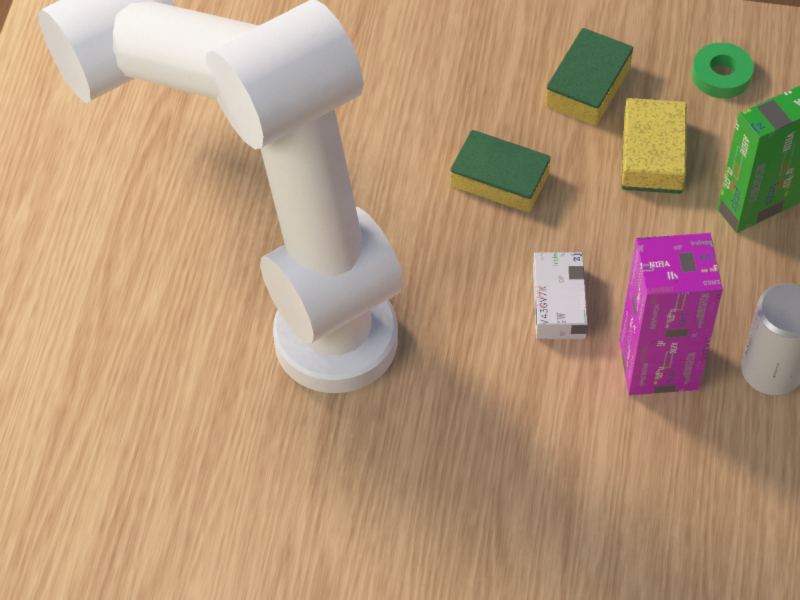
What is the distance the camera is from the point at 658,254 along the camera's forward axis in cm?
184.6

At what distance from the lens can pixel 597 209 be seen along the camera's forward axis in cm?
211.3

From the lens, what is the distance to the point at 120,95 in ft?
7.252

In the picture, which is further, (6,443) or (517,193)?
(517,193)

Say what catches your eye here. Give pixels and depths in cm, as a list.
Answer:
- sponge (589,76): 217.2 cm

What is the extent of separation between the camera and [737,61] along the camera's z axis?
7.238 feet

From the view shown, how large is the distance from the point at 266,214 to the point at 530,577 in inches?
20.73

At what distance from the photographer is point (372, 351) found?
1971 mm

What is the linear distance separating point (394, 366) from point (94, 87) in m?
0.444

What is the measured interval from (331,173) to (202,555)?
41.1 cm

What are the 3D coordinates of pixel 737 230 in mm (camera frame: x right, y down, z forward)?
(375, -77, 2088)

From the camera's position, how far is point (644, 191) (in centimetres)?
212.7

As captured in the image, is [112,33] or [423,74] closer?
[112,33]

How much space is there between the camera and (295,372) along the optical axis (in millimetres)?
1972

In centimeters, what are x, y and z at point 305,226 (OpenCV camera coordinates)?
(-9.1, -7.1, 181.2)

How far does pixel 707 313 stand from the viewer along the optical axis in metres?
1.856

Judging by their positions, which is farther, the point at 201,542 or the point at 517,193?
the point at 517,193

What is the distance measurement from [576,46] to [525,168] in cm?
18.7
